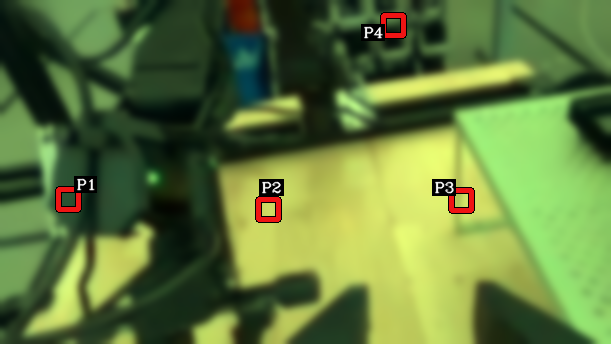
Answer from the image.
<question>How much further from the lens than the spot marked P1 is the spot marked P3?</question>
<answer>By about 0.29 m.</answer>
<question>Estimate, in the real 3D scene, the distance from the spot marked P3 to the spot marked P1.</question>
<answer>approx 0.44 m</answer>
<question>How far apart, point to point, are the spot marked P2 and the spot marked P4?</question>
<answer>Best guess: 1.75 m.</answer>
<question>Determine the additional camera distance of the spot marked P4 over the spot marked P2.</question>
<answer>About 1.55 m.</answer>
